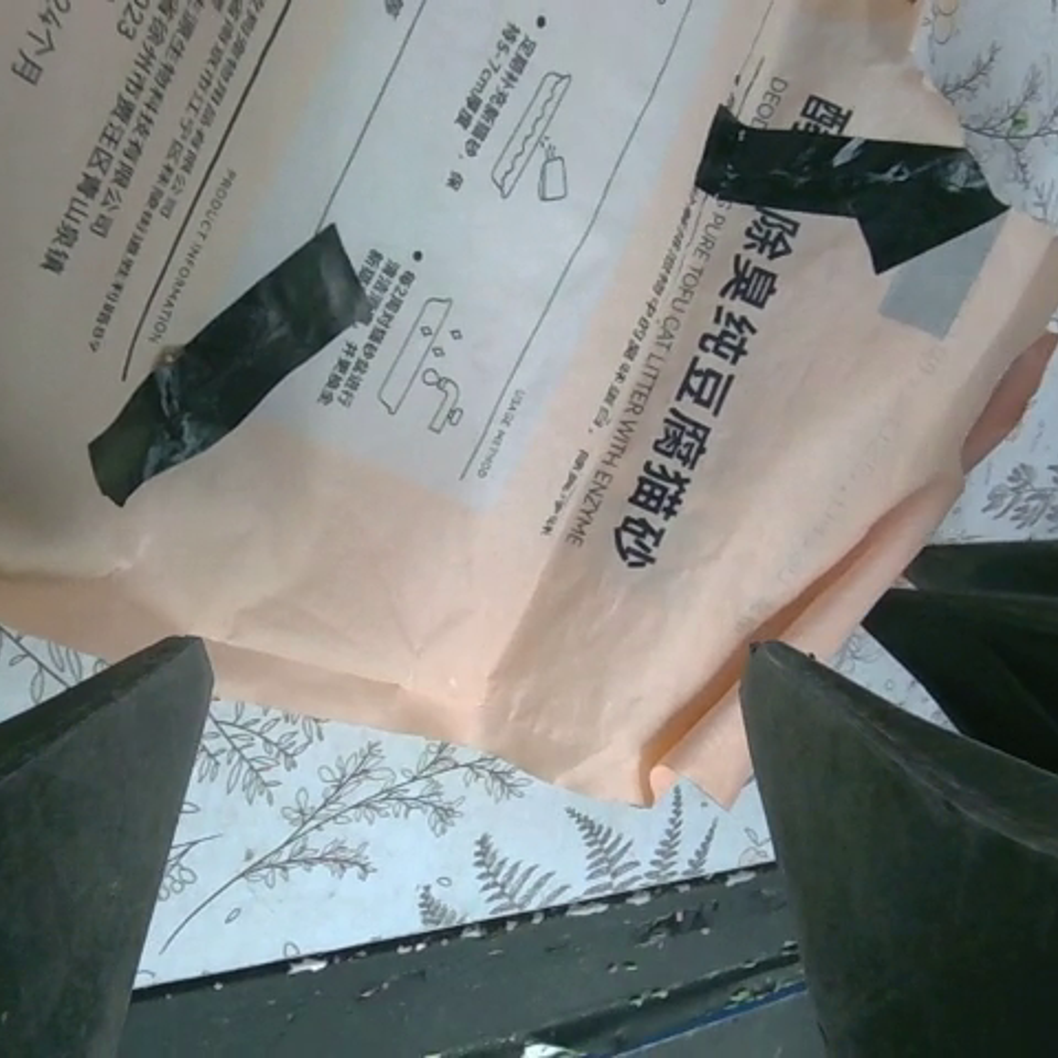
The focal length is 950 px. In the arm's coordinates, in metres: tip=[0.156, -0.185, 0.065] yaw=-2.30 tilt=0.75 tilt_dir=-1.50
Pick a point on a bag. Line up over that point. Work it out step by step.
Bag: pixel (598, 472)
Going straight down, the gripper lands at: (322, 545)
Error right in the picture ≈ 0.065 m
Error up in the picture ≈ 0.007 m
Picture right, in the arm's axes = (cos(yaw), sin(yaw)) = (cos(-2.30), sin(-2.30)) = (-0.666, -0.746)
Picture up, in the arm's axes = (-sin(yaw), cos(yaw)) = (0.746, -0.666)
Move = error right * picture right + error up * picture up = 0.065 * (-0.666, -0.746) + 0.007 * (0.746, -0.666) = (-0.038, -0.053) m
Goal = tip + move = (0.156, -0.185) + (-0.038, -0.053) = (0.118, -0.238) m
Length of the move = sqrt((-0.038)^2 + (-0.053)^2) = 0.065 m
Lined up before moving (within 0.02 m)? 0.065 >= 0.02, so no
